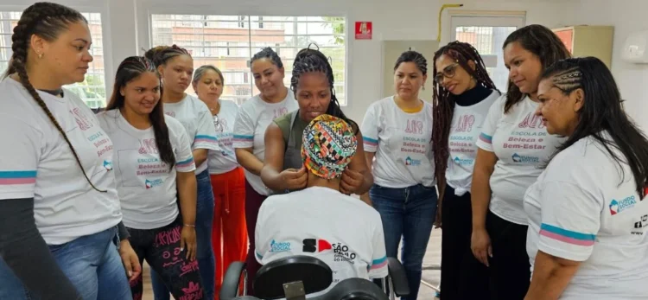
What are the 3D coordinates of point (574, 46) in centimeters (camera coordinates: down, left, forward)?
(-93, -224, 385)

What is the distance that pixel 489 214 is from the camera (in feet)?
5.96

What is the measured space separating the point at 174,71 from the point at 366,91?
2.35 metres

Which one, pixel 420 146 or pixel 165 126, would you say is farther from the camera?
pixel 420 146

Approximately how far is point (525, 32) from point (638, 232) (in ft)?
2.79

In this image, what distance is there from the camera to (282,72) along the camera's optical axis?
236 cm

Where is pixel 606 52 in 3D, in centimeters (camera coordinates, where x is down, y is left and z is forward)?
(-88, -253, 386)

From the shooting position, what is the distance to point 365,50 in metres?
4.19

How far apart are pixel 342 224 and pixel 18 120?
870 mm

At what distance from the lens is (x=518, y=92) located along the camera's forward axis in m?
1.69

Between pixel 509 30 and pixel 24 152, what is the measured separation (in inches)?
177

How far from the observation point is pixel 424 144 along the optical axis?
215cm

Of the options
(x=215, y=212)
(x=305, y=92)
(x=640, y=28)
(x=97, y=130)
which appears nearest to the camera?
(x=97, y=130)

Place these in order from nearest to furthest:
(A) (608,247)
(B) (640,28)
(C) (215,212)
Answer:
(A) (608,247) < (C) (215,212) < (B) (640,28)

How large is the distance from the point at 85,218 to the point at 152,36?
10.3ft

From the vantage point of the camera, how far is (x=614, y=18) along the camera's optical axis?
380 centimetres

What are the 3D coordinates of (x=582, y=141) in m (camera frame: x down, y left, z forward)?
(-0.02, -0.68, 1.13)

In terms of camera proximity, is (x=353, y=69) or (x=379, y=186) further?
(x=353, y=69)

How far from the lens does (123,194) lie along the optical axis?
171 centimetres

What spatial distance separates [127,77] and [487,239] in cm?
162

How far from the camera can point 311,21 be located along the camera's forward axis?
4.16m

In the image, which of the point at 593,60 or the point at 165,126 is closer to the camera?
the point at 593,60

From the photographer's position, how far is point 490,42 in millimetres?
4477
